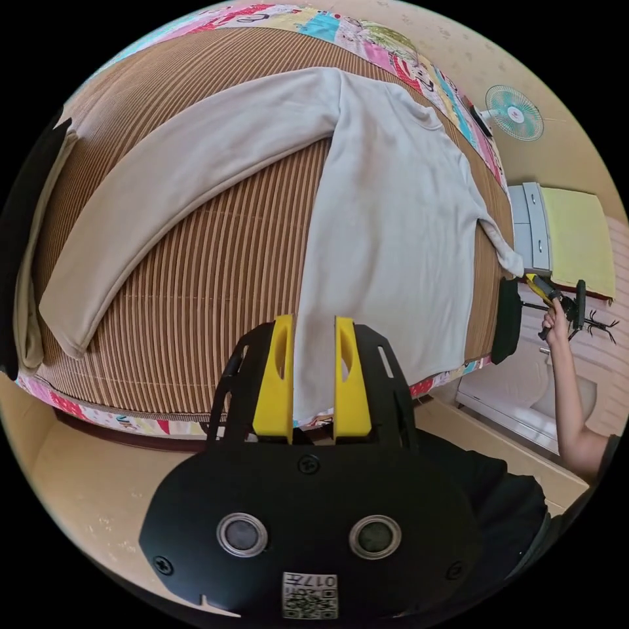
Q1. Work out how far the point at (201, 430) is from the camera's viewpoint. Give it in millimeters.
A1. 198 mm.

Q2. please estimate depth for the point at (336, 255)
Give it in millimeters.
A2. Around 234 mm.

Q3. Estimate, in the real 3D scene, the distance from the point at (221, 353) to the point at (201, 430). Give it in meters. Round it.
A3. 0.12 m or so.

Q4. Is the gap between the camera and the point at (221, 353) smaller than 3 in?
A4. no

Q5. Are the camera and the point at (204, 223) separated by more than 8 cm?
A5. yes

